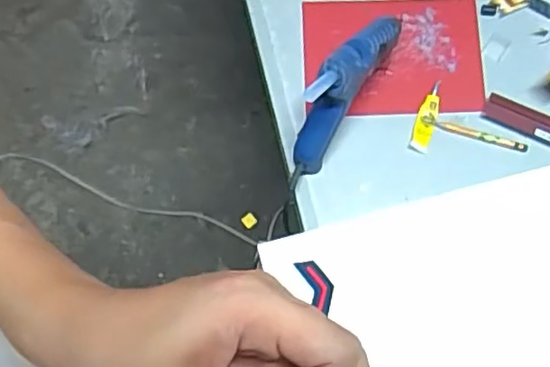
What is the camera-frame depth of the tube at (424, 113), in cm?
68.7
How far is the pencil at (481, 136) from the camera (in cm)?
68.3
